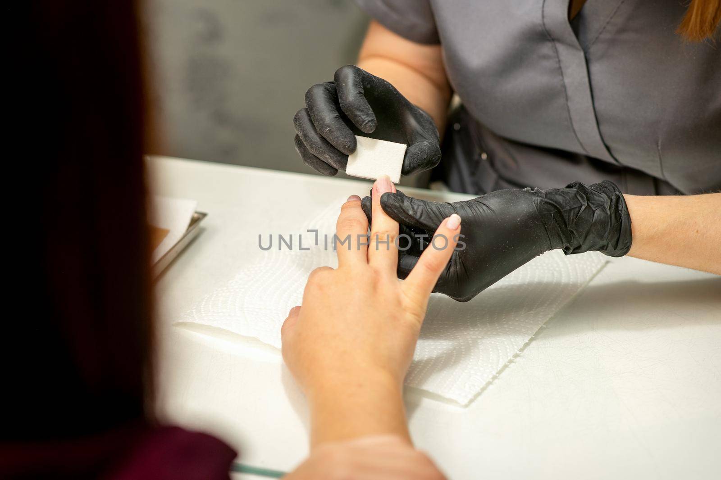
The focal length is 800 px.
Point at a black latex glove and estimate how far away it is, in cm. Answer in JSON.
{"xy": [511, 230], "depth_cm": 55.1}
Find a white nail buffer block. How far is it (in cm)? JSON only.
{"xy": [376, 159], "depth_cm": 59.4}
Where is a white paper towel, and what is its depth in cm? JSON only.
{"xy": [446, 323], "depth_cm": 56.4}
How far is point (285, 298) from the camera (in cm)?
57.6
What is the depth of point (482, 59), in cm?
67.7
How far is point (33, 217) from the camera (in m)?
0.333
